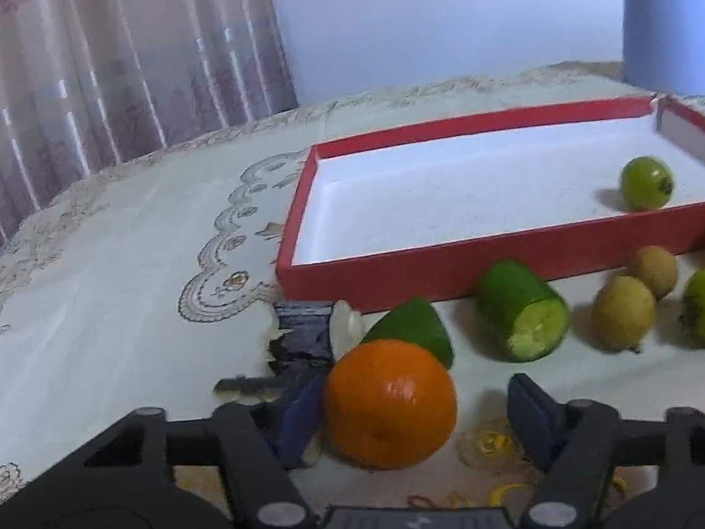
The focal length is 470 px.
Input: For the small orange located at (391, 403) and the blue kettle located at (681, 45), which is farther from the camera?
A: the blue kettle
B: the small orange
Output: A
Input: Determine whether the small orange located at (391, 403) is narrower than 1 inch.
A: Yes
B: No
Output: B
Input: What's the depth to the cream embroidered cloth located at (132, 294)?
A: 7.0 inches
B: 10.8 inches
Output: B
